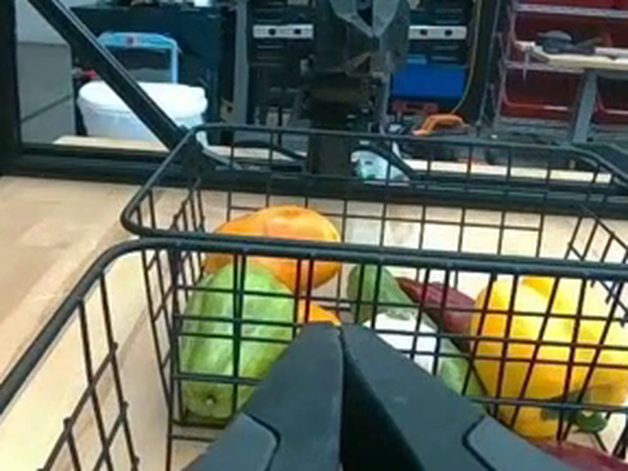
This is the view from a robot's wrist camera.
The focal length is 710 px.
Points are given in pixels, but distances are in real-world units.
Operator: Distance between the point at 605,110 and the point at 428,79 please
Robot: Roughly 89cm.
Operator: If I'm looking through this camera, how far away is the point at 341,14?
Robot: Estimated at 55cm.
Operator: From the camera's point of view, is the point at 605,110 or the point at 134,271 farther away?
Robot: The point at 605,110, it's more distant.
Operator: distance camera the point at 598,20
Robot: 383cm from the camera.
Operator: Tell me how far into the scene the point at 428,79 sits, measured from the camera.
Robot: About 378cm.
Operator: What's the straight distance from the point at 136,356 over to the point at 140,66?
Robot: approx 241cm
